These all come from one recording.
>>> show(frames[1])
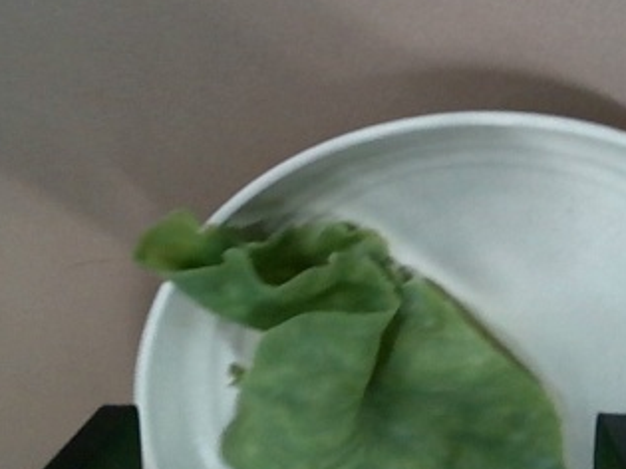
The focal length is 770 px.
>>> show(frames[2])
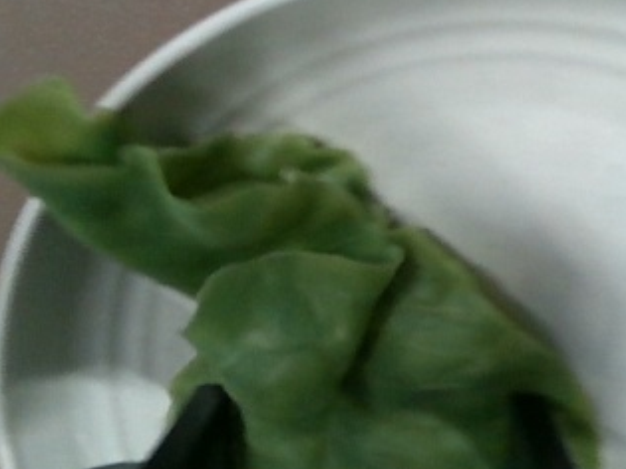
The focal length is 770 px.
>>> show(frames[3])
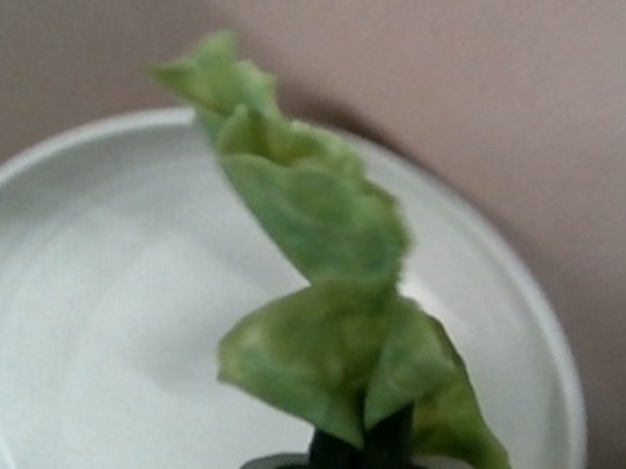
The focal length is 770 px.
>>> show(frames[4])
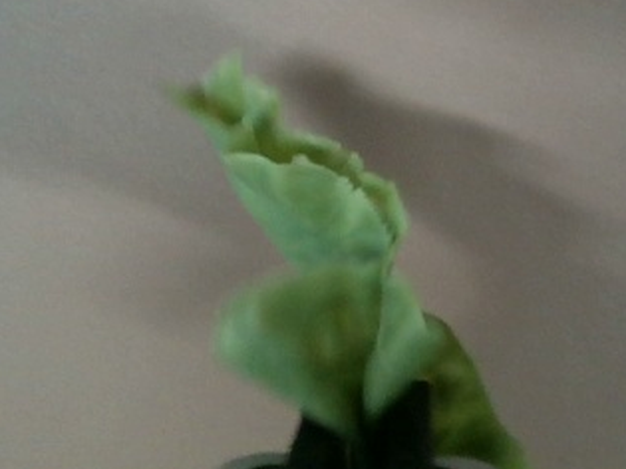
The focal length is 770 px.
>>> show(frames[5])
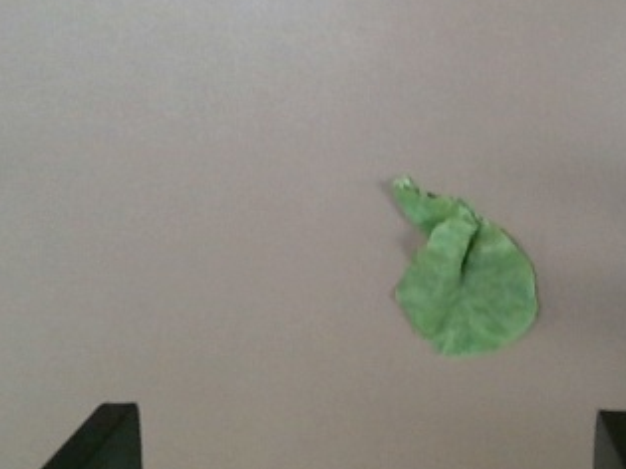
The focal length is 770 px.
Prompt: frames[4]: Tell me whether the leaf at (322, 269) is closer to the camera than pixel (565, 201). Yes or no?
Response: yes

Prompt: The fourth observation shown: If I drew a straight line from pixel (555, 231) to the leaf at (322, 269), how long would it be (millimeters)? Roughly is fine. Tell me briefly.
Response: roughly 86 mm

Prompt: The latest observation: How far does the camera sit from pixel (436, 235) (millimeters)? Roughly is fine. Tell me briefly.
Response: Looks like 570 mm.

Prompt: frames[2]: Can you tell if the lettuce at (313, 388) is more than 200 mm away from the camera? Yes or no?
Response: no

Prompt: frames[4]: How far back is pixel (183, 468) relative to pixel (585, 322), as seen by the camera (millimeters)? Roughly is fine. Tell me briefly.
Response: 68 mm farther.

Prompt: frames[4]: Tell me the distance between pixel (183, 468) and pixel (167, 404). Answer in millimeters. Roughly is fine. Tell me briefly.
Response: Around 28 mm, point to point.

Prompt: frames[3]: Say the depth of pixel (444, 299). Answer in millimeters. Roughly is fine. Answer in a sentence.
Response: That's 223 mm.

